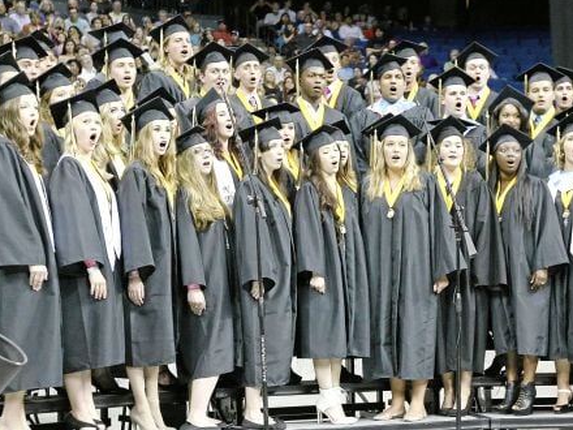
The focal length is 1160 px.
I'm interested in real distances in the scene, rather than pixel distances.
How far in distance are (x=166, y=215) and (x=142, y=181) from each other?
0.21 m

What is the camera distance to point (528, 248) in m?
6.53

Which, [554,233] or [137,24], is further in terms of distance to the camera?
[137,24]

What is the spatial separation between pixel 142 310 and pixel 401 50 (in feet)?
9.97

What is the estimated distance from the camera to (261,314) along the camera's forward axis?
5077 millimetres

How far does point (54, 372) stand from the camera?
17.5 ft

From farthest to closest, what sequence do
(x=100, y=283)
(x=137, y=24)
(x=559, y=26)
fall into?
(x=137, y=24) → (x=559, y=26) → (x=100, y=283)

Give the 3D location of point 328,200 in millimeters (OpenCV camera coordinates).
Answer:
(230, -81, 6309)

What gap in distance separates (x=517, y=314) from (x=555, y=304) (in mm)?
262

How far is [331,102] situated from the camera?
300 inches

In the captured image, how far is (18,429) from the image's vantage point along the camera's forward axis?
5351mm

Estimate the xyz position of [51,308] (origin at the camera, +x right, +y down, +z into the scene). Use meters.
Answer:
(-1.08, 0.43, 5.41)

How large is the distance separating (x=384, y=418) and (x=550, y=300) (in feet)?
3.87

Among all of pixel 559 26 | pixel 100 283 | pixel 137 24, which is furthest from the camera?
pixel 137 24

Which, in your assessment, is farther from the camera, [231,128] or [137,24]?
[137,24]

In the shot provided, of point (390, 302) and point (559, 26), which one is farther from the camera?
point (559, 26)

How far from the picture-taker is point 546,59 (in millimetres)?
22893

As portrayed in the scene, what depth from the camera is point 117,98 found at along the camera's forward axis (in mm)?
6115

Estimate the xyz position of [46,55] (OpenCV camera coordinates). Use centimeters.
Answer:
(-142, -94, 699)

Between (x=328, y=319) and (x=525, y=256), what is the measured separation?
1211 mm

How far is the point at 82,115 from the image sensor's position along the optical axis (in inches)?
226

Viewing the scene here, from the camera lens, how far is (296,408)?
6.62 m

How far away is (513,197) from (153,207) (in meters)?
2.08
